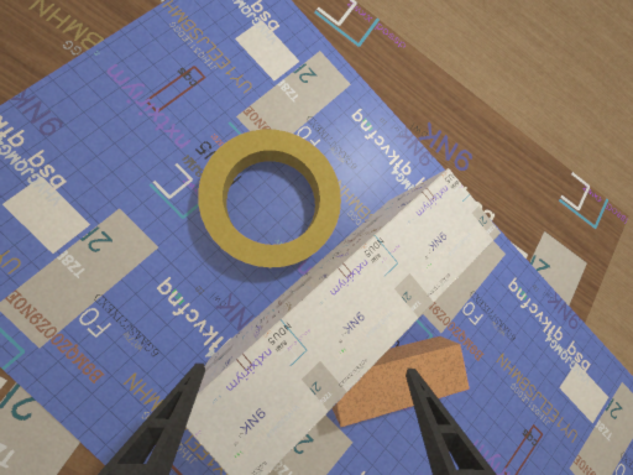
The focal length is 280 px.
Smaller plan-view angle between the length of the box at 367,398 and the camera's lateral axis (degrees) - 10 deg
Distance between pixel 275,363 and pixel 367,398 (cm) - 11 cm
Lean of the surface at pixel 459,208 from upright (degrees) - 90 deg
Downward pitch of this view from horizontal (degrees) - 78 deg
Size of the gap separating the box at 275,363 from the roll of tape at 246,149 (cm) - 1 cm
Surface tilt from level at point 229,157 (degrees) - 1 deg
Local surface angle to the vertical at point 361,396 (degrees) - 90 deg
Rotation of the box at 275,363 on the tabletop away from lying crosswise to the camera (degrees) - 41 deg
